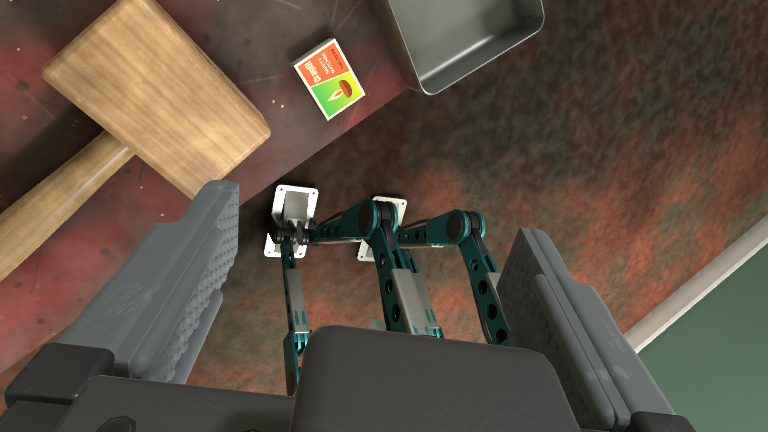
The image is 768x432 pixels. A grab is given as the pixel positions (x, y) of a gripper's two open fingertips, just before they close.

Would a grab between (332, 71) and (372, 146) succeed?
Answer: No

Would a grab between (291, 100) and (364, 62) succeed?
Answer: Yes

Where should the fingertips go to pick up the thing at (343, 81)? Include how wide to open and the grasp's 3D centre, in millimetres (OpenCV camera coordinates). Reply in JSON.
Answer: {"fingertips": [[296, 99], [357, 58]], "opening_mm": 62, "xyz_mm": [-47, -113, 370]}

